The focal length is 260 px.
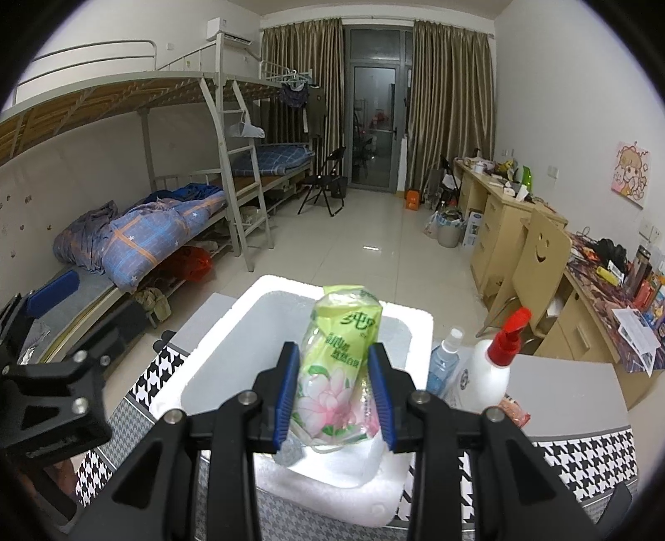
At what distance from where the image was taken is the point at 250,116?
298.6cm

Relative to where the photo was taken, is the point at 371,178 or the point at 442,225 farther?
the point at 371,178

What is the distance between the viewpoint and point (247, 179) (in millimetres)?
2408

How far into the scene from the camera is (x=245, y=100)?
2.591 m

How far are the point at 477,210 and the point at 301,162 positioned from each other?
7.131 ft

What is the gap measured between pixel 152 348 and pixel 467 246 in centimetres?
271.7

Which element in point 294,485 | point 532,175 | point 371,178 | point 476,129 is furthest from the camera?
point 371,178

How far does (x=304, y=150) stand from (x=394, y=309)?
134.01 inches

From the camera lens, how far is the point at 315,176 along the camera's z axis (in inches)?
114.31

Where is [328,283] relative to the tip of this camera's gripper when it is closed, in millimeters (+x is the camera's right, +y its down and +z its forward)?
(-28, -39, 1651)

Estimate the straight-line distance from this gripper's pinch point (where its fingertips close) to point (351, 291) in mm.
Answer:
34

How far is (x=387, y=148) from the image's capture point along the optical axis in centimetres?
323.4

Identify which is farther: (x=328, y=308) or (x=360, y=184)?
(x=360, y=184)

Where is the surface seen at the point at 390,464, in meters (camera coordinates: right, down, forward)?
(0.032, 0.102, 0.114)

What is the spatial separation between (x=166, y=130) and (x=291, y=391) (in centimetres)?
282.0

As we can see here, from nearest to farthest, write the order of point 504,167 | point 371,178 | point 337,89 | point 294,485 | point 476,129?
point 294,485 → point 504,167 → point 476,129 → point 337,89 → point 371,178

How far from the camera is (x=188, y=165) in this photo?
2.241 metres

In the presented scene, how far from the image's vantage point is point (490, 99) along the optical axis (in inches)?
86.82

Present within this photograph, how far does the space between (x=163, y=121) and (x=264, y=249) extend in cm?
172.7

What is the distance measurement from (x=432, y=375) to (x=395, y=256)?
1.893 m

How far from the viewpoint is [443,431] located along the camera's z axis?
61 mm

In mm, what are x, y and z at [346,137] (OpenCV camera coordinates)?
(196, -2099, 3243)

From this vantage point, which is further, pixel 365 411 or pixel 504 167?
pixel 504 167

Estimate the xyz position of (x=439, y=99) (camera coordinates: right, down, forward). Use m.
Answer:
(1.389, -2.405, 2.472)

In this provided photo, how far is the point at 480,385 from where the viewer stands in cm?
18.9

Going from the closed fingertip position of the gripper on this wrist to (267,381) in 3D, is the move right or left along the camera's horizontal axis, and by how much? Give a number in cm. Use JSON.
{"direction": "left", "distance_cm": 2.6}

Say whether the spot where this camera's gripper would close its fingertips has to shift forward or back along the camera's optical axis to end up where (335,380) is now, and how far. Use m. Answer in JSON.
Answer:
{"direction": "back", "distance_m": 0.024}
